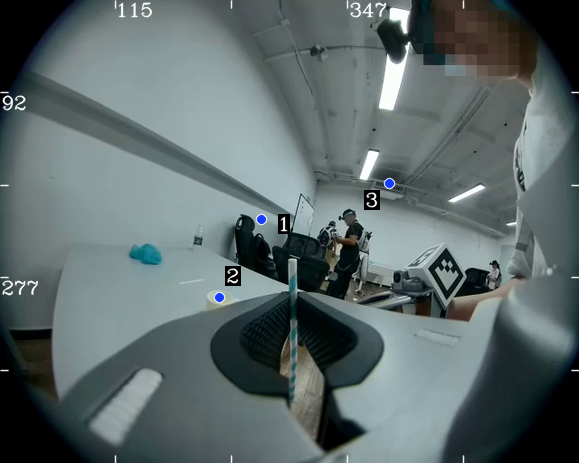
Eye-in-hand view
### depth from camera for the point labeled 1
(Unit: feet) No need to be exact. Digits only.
8

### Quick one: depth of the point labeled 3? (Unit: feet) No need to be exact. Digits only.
11

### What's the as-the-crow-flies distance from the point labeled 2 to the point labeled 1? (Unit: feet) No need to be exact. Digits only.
6

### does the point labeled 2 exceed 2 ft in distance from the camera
No.

